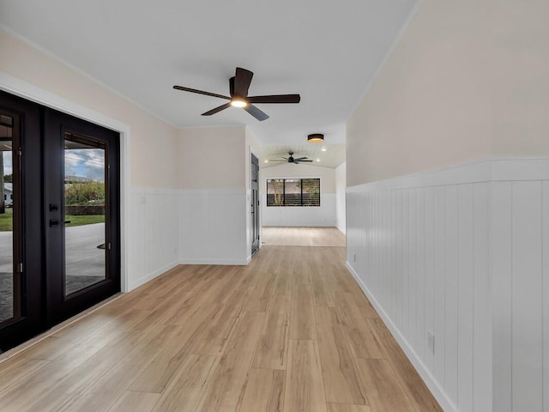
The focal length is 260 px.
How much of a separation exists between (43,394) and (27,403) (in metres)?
0.08

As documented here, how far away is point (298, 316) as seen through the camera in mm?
2477

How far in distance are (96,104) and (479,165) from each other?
3338mm

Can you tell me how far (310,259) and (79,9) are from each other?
14.3ft

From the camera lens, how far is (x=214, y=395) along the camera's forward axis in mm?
1478

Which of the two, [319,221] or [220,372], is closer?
[220,372]

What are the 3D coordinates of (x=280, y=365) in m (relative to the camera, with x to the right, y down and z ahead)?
(0.04, 1.08, 1.74)

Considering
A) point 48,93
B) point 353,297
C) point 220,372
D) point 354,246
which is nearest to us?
point 220,372

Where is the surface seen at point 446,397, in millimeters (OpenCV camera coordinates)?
(895, 998, 1330)

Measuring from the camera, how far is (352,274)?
376 cm

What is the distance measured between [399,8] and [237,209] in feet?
11.2

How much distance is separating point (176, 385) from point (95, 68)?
2812 mm

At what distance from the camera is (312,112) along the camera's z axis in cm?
370

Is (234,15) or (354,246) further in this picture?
(354,246)

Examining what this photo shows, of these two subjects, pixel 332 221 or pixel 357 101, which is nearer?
pixel 357 101

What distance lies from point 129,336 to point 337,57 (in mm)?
3002

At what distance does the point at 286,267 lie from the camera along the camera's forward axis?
14.1 ft

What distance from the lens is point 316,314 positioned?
2.51m

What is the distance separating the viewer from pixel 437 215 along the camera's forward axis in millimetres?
1402

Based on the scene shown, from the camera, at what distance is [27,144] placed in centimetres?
208

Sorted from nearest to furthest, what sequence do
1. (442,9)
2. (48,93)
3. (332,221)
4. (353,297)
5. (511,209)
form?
(511,209) < (442,9) < (48,93) < (353,297) < (332,221)

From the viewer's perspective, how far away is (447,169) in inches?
51.1

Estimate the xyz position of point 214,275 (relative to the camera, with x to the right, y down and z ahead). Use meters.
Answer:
(-0.90, 1.04, 3.87)
